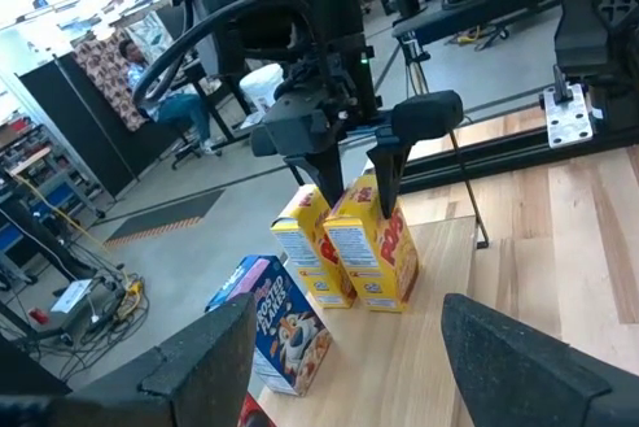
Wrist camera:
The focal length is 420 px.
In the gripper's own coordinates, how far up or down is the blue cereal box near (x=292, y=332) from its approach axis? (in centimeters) For the arm to point straight at the blue cereal box near (x=292, y=332), its up/down shift in gripper coordinates is 16.1 cm down.
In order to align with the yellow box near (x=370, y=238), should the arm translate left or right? Right.
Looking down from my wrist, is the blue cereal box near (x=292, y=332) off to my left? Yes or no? yes
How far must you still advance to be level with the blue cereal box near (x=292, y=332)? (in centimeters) The blue cereal box near (x=292, y=332) is 24.1 cm ahead.
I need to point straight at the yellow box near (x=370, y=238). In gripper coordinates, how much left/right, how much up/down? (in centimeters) The sideways and vertical offset from the gripper's axis to the yellow box near (x=370, y=238) is 4.0 cm right and 7.3 cm down.
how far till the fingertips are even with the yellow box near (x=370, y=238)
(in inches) 10.1 in along the approach axis.
